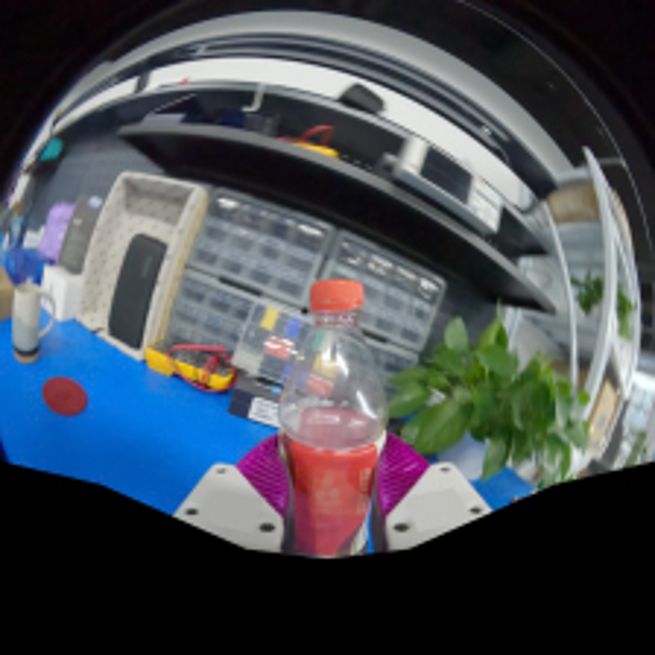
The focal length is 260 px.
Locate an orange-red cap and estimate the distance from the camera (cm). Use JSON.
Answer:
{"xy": [337, 296], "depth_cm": 10.5}

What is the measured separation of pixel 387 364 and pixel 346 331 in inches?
19.20

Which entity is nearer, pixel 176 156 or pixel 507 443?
pixel 507 443

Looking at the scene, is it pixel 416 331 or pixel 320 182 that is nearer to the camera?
pixel 320 182

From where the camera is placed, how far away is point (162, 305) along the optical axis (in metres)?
0.411

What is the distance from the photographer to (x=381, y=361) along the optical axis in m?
0.568

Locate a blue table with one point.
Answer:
(118, 425)

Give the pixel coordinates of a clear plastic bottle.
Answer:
(331, 410)

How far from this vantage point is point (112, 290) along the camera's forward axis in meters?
0.424

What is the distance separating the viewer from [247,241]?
483 mm

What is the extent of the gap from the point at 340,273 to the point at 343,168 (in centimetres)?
21.8

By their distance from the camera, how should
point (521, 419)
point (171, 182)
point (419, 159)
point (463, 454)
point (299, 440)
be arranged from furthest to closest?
point (463, 454), point (171, 182), point (419, 159), point (521, 419), point (299, 440)

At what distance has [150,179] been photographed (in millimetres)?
343

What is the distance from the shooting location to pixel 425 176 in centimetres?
33.4

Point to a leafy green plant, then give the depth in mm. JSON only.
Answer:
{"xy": [498, 396], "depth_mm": 318}

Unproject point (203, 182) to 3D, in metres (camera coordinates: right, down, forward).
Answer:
(-0.355, -0.404, 0.570)

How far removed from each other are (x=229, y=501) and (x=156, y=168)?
0.903 m

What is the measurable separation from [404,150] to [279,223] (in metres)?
0.285

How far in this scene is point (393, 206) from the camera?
1.370 feet

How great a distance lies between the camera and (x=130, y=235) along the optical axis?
0.417 meters

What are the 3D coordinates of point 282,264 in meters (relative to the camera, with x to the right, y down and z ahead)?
(-0.095, -0.124, 0.499)
